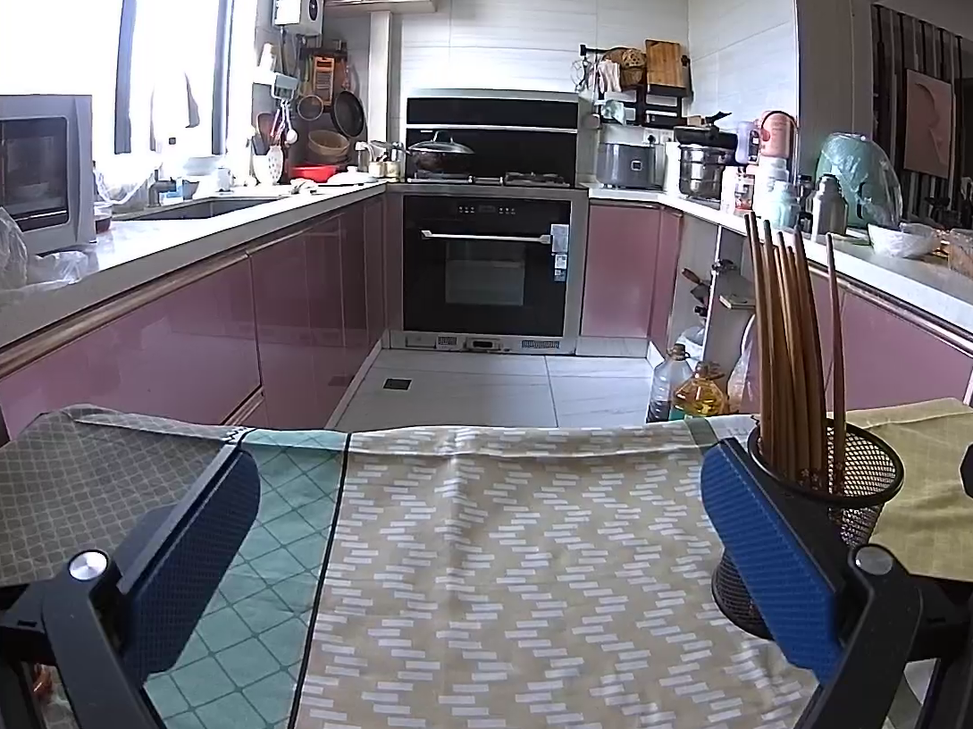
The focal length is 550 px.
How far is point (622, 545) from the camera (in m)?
0.304
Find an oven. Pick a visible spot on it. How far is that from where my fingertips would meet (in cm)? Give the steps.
Where the fingertips would meet: at (478, 434), depth ≈ 13.1 cm
Oven: at (493, 258), depth ≈ 247.5 cm
Forward = object depth - fingertip depth = 247.5 - 13.1 = 234.4 cm
Right of the fingertips ≈ 6.5 cm
Down from the fingertips ≈ -18.2 cm
Straight-line distance = √(forward² + right² + down²) = √(234.4² + 6.5² + (-18.2)²) = 235.2 cm
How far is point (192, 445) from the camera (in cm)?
36.4
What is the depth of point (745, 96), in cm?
203.1
